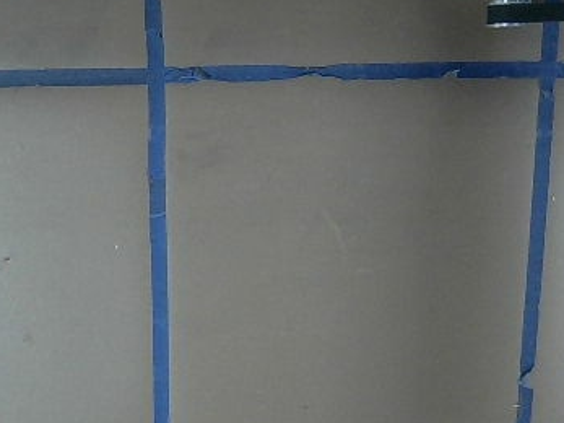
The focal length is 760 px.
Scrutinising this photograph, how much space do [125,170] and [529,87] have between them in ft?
0.831

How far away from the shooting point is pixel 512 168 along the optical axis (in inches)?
19.43

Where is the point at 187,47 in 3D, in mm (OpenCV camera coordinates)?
(-56, -98, 447)

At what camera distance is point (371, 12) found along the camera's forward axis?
1.507 ft

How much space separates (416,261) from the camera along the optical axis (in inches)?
19.54

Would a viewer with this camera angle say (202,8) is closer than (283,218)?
Yes

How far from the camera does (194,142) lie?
45.9 cm

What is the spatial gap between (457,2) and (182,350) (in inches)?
10.78

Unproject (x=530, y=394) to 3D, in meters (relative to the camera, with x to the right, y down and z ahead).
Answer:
(0.164, 0.121, 0.528)

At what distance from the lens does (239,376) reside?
49.4 centimetres

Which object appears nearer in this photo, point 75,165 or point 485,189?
point 75,165

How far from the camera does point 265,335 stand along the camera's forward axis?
491mm

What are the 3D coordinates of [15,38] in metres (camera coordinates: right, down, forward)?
(-0.157, -0.102, 0.430)

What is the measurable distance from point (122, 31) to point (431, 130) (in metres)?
0.199

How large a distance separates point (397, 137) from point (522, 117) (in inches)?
3.10

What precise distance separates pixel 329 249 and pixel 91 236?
15.0 cm

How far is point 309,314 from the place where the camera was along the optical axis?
0.493m

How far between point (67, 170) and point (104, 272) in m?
0.069

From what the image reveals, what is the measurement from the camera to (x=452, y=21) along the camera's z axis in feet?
1.537

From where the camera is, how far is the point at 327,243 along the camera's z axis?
0.485m

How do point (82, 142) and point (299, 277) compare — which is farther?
point (299, 277)
